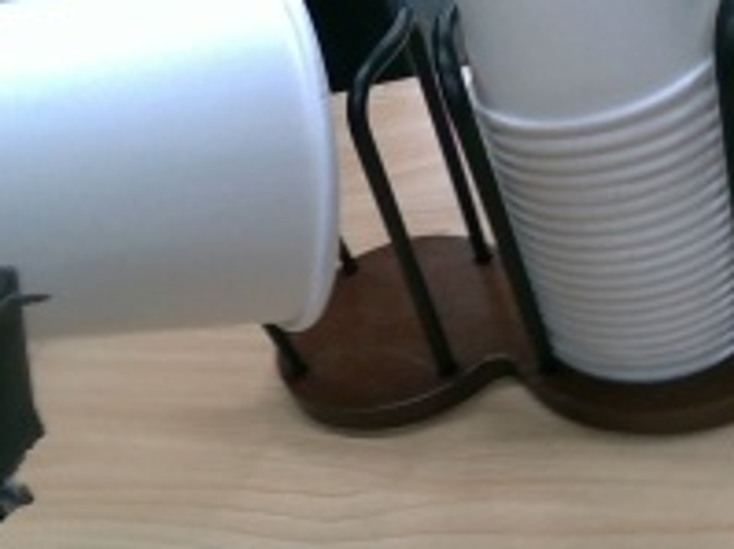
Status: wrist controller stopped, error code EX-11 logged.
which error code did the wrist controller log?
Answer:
The wrist controller logged error code EX-11.
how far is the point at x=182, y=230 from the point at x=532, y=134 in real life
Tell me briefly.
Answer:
The estimated distance from the point at x=182, y=230 to the point at x=532, y=134 is 11.9 centimeters.
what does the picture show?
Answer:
It shows a sideways white cup near a brown-based holder with black rods that has a stack of white cups in it.
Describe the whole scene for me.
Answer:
A white cup lies sideways on the left, next to a dark gripper part at the edge of the view. On the right, a stack of nested white cups stands in a holder with a dark brown base and black rods. Everything is over a light wood-grain surface.
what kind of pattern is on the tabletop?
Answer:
Light wood grain
